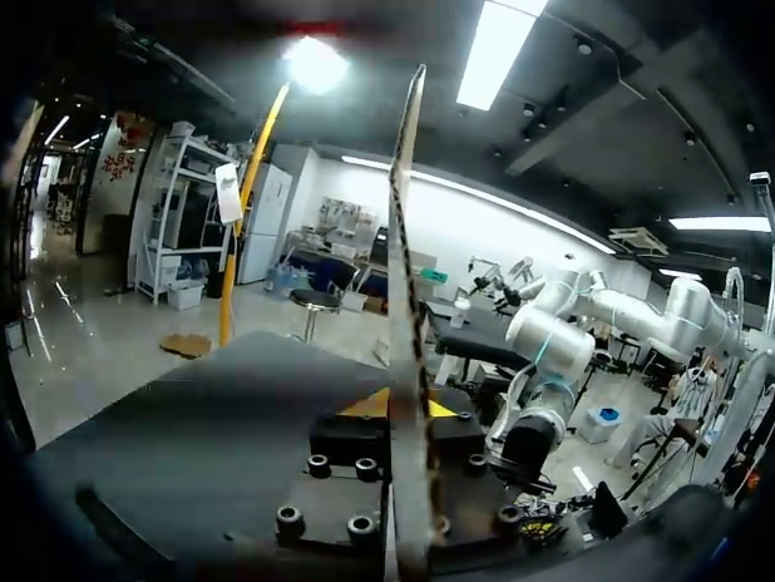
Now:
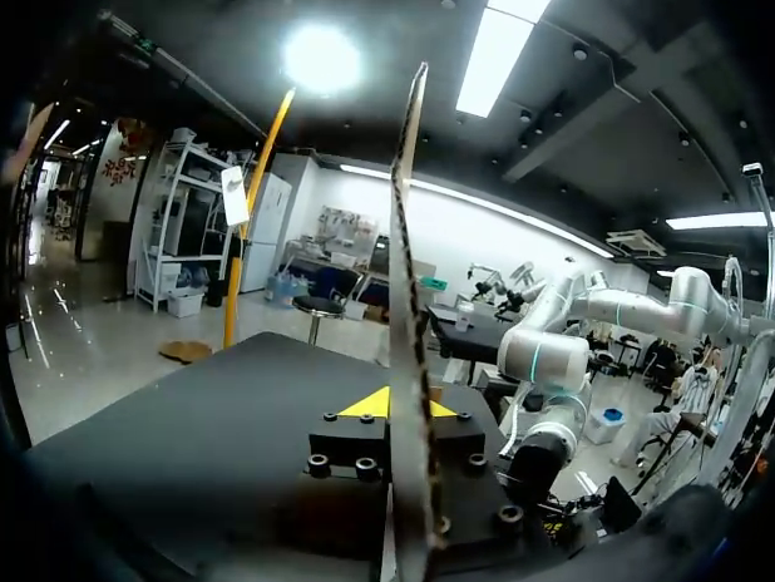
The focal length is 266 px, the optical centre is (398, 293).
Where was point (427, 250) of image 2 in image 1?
[427, 242]
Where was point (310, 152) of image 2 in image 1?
[311, 143]
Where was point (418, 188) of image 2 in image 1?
[419, 180]
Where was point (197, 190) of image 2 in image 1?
[197, 182]
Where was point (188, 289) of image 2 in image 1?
[188, 281]
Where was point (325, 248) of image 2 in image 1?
[326, 239]
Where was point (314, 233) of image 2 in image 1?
[315, 224]
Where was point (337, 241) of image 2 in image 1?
[338, 232]
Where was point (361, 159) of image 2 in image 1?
[363, 151]
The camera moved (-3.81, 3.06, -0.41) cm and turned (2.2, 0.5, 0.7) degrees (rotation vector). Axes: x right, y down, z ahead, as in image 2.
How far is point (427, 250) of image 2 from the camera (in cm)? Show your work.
Same point in image 1: (427, 242)
Lens distortion: small
With the camera's turn undone = (427, 242) rotated by (-2.2, -0.5, -0.7) degrees = (424, 252)
Shift in x = 424 - 427 = -3 px, too small to triangulate
Estimated depth ~ 476.4 cm
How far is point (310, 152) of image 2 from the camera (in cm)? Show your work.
Same point in image 1: (311, 143)
Lens distortion: too large to triangulate
Estimated depth ~ 439.3 cm
